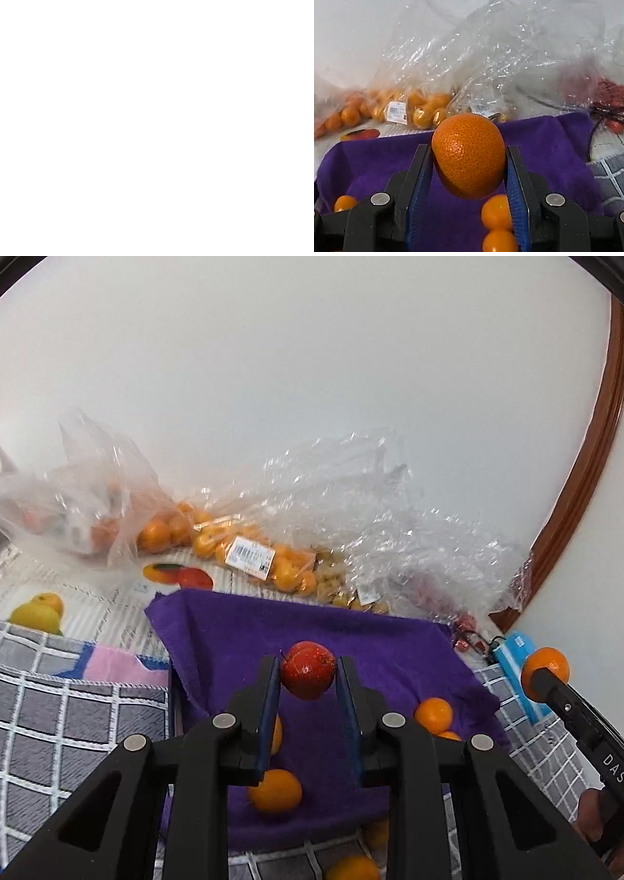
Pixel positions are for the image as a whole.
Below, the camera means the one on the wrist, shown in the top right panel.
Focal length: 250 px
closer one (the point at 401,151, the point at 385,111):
point at 401,151
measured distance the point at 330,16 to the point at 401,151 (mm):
344
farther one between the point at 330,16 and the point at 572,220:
point at 330,16
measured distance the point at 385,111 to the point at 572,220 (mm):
429
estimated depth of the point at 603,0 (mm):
371
